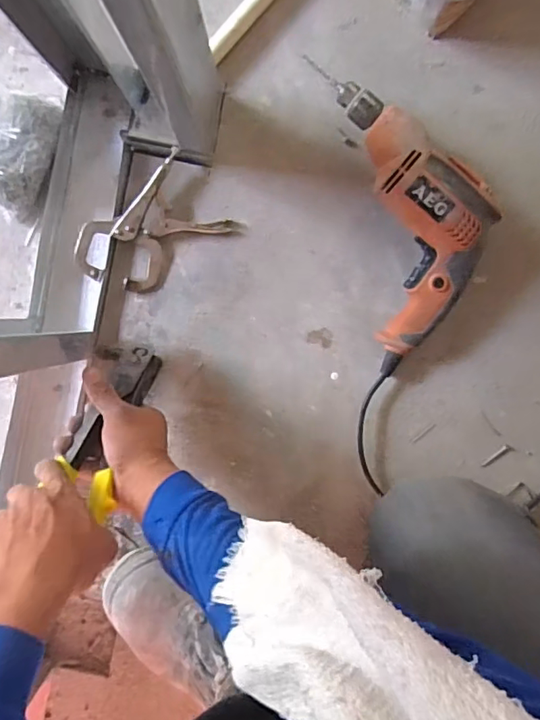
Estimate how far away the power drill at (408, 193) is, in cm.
56.5
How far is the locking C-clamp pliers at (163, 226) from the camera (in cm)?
58.4
